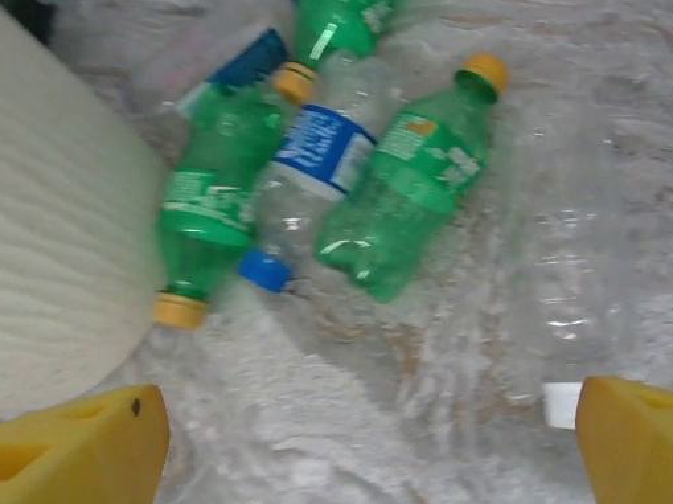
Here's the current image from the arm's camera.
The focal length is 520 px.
Question: Where should a robot be, left or right of the bin near column 21, row 263, to pull it away from the side edge of the picture it's nearest?
(A) left (B) right
Answer: (B) right

Question: If the goal is to get the bin near column 21, row 263 farther from the photo's vertical midline, should I tap its left or right side?
(A) left (B) right
Answer: (B) right

